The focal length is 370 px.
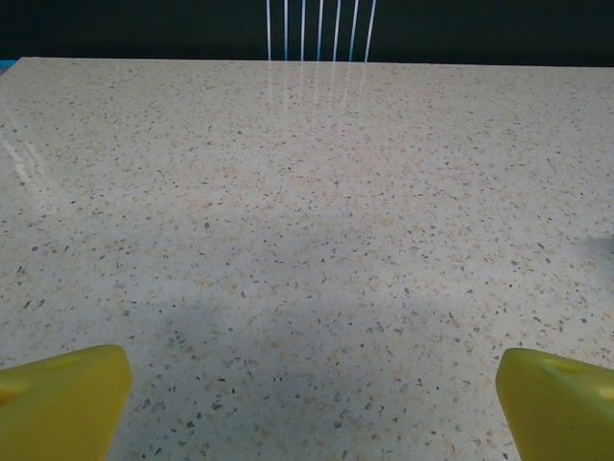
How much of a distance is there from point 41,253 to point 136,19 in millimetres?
292

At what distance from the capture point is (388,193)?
26.3cm

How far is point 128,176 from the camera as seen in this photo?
264 mm

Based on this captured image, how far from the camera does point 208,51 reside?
414 millimetres

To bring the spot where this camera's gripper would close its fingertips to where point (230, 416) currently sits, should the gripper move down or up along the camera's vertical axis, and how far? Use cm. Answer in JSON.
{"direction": "down", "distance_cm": 4.6}

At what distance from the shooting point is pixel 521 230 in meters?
0.244

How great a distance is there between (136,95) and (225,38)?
0.415 feet

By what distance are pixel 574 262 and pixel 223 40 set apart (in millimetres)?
388

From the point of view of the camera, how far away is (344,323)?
0.193 metres

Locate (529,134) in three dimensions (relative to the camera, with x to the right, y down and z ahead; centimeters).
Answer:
(19.4, -8.3, 32.4)

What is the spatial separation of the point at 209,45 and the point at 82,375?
412 mm

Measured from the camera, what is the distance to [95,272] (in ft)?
0.682

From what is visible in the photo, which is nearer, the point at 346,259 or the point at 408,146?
the point at 346,259

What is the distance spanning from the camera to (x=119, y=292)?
200 millimetres

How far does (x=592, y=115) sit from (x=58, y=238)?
45.6 cm

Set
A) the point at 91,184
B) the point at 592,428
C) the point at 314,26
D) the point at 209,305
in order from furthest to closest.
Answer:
the point at 314,26
the point at 91,184
the point at 209,305
the point at 592,428

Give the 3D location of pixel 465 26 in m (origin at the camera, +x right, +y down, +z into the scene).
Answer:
(0.178, -0.227, 0.413)

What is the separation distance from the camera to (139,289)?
202 mm

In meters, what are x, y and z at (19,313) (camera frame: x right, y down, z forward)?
(-0.147, 0.043, 0.189)

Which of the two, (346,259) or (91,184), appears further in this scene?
(91,184)

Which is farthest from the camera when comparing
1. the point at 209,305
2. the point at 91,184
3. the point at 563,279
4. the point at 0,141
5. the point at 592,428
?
the point at 0,141

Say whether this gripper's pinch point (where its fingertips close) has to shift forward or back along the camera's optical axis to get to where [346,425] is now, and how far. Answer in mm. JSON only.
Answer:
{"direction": "forward", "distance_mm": 66}

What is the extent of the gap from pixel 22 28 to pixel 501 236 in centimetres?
49.8

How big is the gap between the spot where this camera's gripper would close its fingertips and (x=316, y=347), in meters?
0.093

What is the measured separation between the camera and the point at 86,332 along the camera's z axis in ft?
0.601

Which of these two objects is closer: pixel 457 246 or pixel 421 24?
pixel 457 246

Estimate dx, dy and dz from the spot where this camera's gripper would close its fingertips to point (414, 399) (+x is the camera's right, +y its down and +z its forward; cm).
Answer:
(4.8, 4.2, 7.5)
